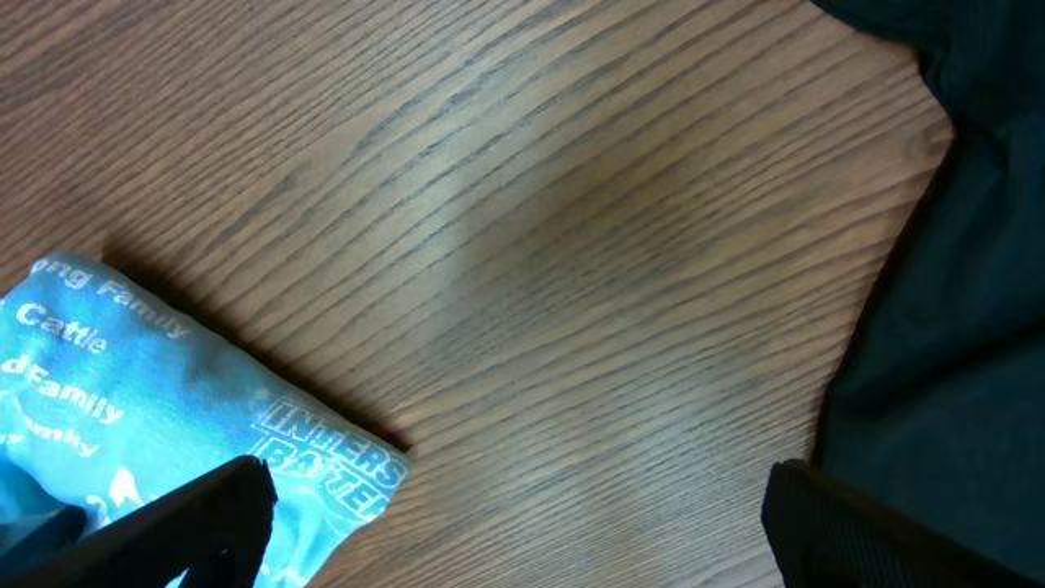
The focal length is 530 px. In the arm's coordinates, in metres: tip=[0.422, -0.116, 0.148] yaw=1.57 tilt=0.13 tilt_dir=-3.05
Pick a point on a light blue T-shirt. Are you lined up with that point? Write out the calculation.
Light blue T-shirt: pixel (139, 400)
Going straight down, the gripper lands at: (523, 269)
Gap right in the picture: about -0.166 m
Gap up in the picture: about -0.050 m
Picture right, in the arm's axes = (cos(yaw), sin(yaw)) = (cos(1.57), sin(1.57)) = (0.001, 1.000)
Picture up, in the arm's axes = (-sin(yaw), cos(yaw)) = (-1.000, 0.001)
Move = gap right * picture right + gap up * picture up = -0.166 * (0.001, 1.000) + (-0.050) * (-1.000, 0.001) = (0.050, -0.166) m
New position = tip + move = (0.422, -0.116) + (0.050, -0.166) = (0.472, -0.282) m
Length of the move = sqrt(0.050^2 + (-0.166)^2) = 0.173 m
Lined up (within 0.02 m)? 0.173 >= 0.02, so no
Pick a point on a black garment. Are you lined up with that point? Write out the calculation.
Black garment: pixel (931, 440)
Going straight down, the gripper lands at: (523, 269)
Gap right in the picture: about 0.199 m
Gap up in the picture: about -0.082 m
Picture right, in the arm's axes = (cos(yaw), sin(yaw)) = (cos(1.57), sin(1.57)) = (0.001, 1.000)
Picture up, in the arm's axes = (-sin(yaw), cos(yaw)) = (-1.000, 0.001)
Move = gap right * picture right + gap up * picture up = 0.199 * (0.001, 1.000) + (-0.082) * (-1.000, 0.001) = (0.082, 0.199) m
New position = tip + move = (0.422, -0.116) + (0.082, 0.199) = (0.504, 0.083) m
Length of the move = sqrt(0.082^2 + 0.199^2) = 0.215 m
Lined up (within 0.02 m)? 0.215 >= 0.02, so no
